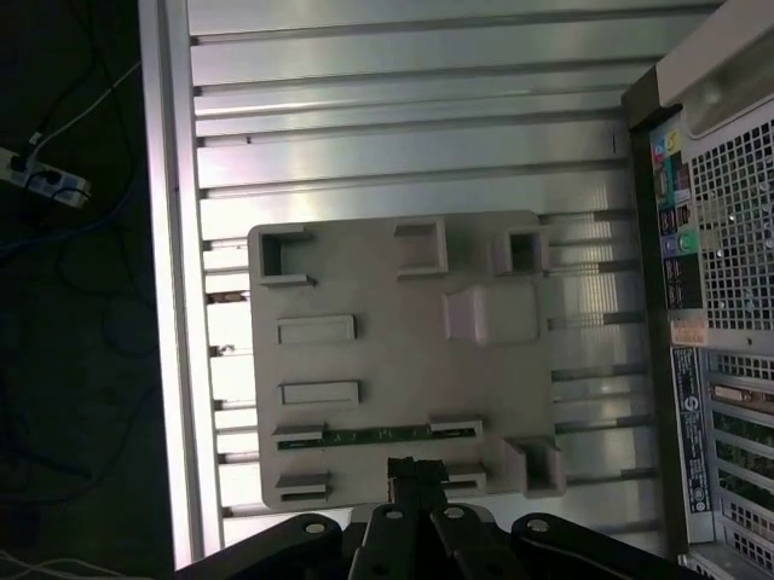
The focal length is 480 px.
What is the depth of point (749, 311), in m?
0.271
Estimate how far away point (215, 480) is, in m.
0.352
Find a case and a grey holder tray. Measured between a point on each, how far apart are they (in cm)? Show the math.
Case: pixel (726, 242), depth: about 28.7 cm
Grey holder tray: pixel (387, 351), depth: about 35.0 cm
Offset across the image: about 21.7 cm
Depth offset = 35.0 - 28.7 = 6.3 cm
Distance = sqrt(offset across the image^2 + depth offset^2) = sqrt(21.7^2 + 6.3^2) = 22.6 cm
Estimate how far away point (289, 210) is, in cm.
36.0
